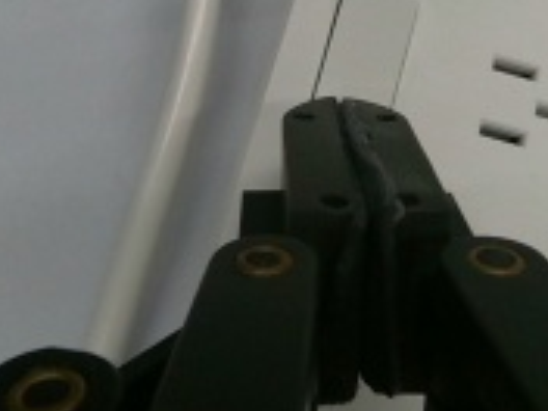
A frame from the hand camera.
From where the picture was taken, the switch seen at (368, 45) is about 12cm away.
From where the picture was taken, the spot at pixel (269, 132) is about 11cm away.
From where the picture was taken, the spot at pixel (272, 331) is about 6cm away.
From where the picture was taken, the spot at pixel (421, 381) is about 8cm away.
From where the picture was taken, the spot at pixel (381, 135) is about 9cm away.
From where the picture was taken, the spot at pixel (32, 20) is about 15cm away.
